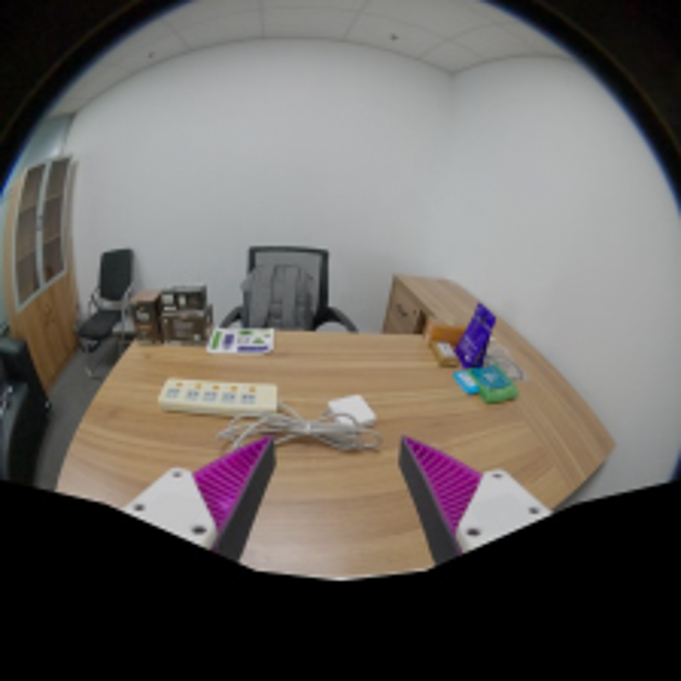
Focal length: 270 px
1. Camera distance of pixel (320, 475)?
Approximately 41.8 cm.
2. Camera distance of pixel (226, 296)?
Approximately 177.7 cm.
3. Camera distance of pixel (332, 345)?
Approximately 79.4 cm.
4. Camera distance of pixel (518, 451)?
Approximately 48.3 cm.
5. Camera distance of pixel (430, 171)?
Approximately 159.5 cm.
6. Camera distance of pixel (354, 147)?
Approximately 143.1 cm.
